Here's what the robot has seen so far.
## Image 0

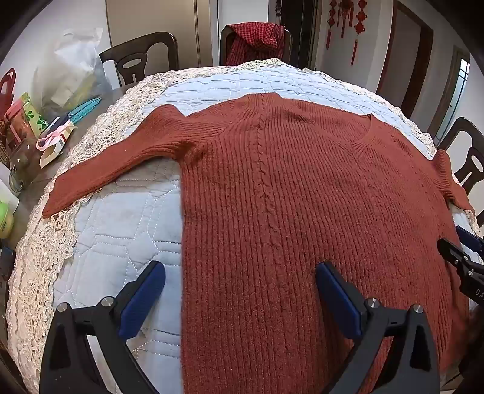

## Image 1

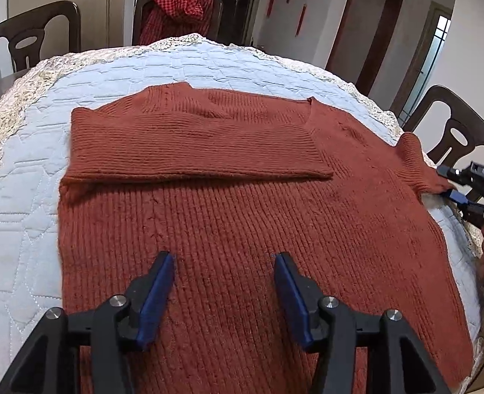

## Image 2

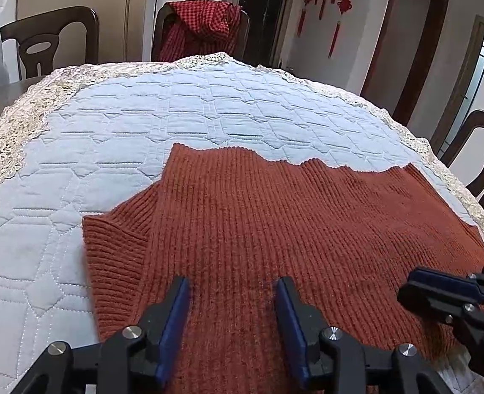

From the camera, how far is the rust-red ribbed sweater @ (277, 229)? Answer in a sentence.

The distance from the camera to the rust-red ribbed sweater @ (277, 229) is 16.1 centimetres.

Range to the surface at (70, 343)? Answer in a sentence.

The camera sees the surface at (70, 343) at a depth of 9.5 centimetres.

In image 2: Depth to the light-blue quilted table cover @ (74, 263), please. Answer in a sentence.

The light-blue quilted table cover @ (74, 263) appears at a camera distance of 13.1 centimetres.

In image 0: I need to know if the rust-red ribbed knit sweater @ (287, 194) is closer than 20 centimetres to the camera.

Yes

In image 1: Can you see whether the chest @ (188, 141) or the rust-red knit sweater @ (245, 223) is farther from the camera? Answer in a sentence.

Of the chest @ (188, 141) and the rust-red knit sweater @ (245, 223), the one sitting further away is the chest.

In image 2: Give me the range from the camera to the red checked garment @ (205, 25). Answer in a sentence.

The red checked garment @ (205, 25) has a depth from the camera of 82.3 centimetres.

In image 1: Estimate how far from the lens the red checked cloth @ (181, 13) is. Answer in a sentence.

The distance between the lens and the red checked cloth @ (181, 13) is 68.9 centimetres.

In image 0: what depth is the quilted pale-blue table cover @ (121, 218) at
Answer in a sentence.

The quilted pale-blue table cover @ (121, 218) appears at a camera distance of 13.5 centimetres.

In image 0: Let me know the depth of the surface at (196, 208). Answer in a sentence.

Looking through the camera, the surface at (196, 208) is about 13.3 centimetres away.

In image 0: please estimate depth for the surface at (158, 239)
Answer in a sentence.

The camera is separated from the surface at (158, 239) by 12.6 centimetres.

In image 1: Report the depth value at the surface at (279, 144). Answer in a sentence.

The distance from the camera to the surface at (279, 144) is 21.8 centimetres.

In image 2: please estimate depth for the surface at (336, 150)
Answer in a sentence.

The depth of the surface at (336, 150) is 31.1 centimetres.

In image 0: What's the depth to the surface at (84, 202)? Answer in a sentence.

The camera's distance to the surface at (84, 202) comes out to 14.3 centimetres.

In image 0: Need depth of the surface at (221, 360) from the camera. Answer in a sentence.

The surface at (221, 360) lies at roughly 7.5 centimetres from the camera.

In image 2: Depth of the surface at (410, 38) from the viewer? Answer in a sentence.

The surface at (410, 38) appears at a camera distance of 213.5 centimetres.

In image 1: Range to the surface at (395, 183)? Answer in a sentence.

From the lens, the surface at (395, 183) is about 22.4 centimetres away.

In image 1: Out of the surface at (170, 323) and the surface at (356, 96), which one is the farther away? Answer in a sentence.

Out of the surface at (170, 323) and the surface at (356, 96), the one further from the camera is the surface at (356, 96).

